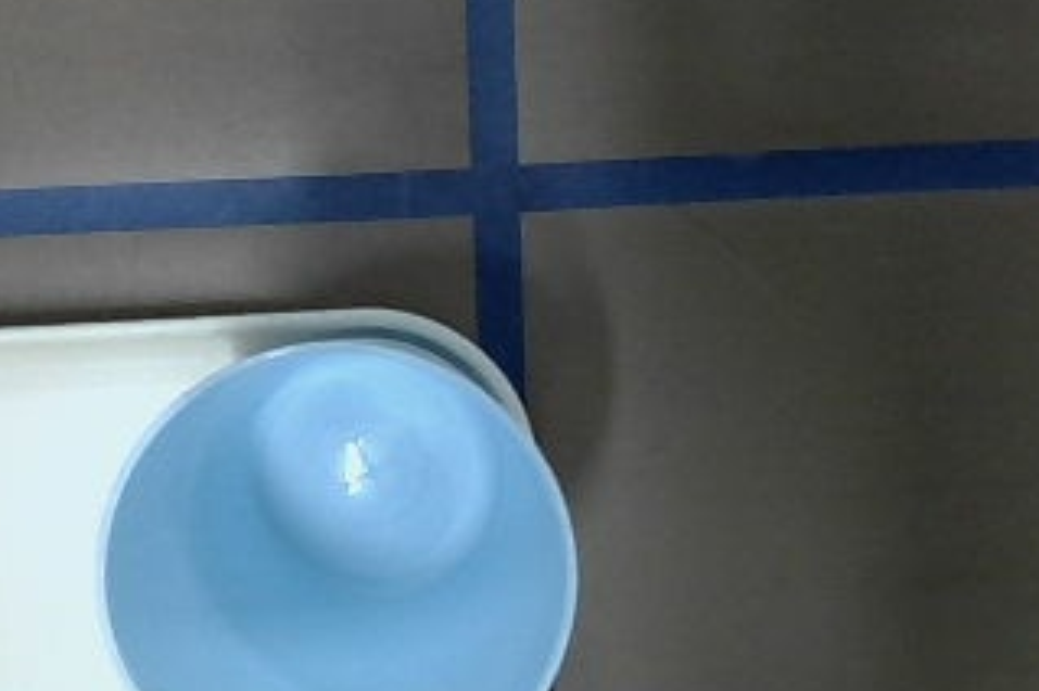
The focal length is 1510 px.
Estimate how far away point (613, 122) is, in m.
0.313
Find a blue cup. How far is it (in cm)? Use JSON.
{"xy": [337, 542], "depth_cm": 32.1}
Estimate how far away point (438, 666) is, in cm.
28.1
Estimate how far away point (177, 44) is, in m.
0.312
